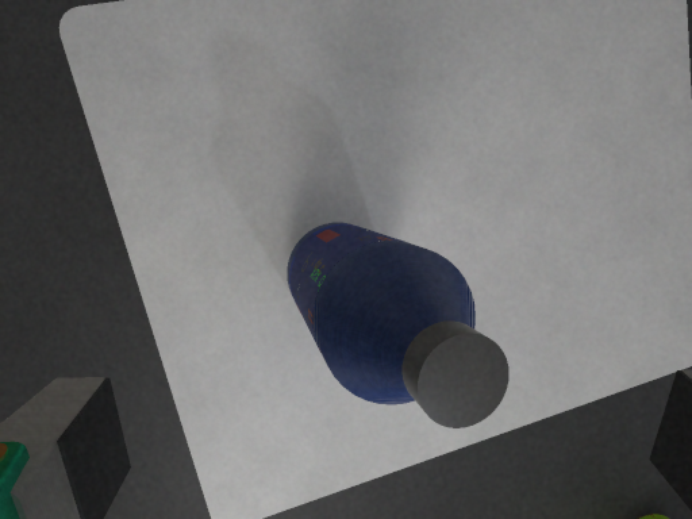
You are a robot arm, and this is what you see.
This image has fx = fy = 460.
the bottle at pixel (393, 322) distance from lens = 157 mm.
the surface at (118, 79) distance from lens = 262 mm.
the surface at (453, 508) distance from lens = 364 mm.
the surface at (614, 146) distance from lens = 345 mm.
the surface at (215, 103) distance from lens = 276 mm.
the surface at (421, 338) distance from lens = 142 mm.
